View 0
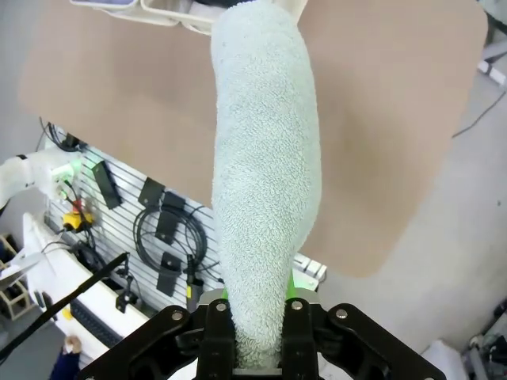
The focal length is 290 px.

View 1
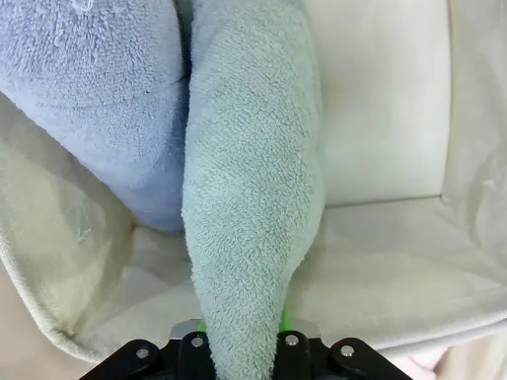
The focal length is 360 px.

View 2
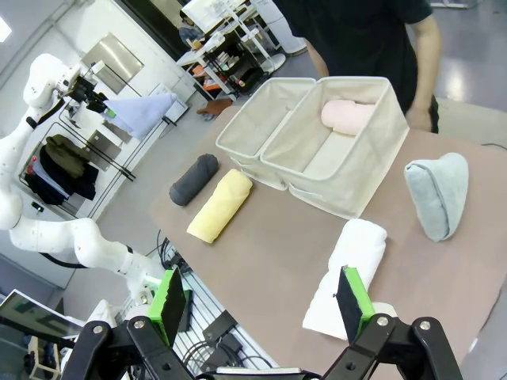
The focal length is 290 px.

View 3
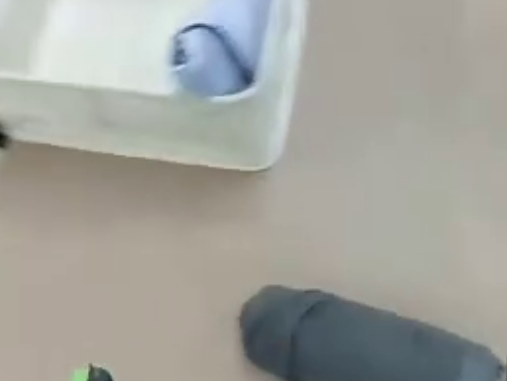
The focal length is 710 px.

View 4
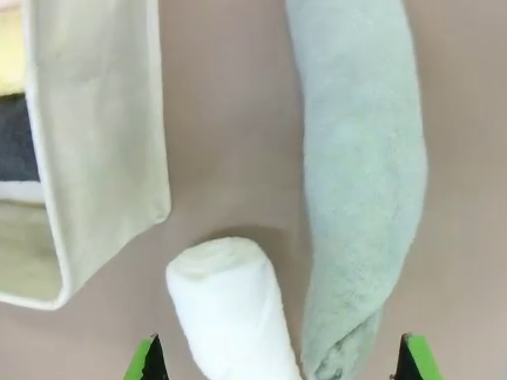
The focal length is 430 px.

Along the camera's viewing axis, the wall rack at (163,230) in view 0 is 31.1 inches out.
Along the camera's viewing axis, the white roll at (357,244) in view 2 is 18.5 inches out.
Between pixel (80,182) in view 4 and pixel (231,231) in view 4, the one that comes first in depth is pixel (80,182) in view 4.
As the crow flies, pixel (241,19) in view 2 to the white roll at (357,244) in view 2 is 124.8 inches.
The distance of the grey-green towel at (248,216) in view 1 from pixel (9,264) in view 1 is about 4.6 inches.
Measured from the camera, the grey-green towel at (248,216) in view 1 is 4.4 inches away.
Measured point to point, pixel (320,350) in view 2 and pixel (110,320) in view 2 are 39.4 inches apart.
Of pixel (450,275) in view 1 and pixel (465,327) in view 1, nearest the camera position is pixel (465,327) in view 1.
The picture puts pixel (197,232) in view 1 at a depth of 4.6 inches.
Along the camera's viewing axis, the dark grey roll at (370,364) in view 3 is 20.6 inches out.
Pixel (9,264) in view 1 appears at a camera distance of 5.4 inches.
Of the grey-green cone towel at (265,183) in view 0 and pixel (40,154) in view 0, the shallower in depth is the grey-green cone towel at (265,183) in view 0.
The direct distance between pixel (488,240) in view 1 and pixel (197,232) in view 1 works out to 7.7 inches.
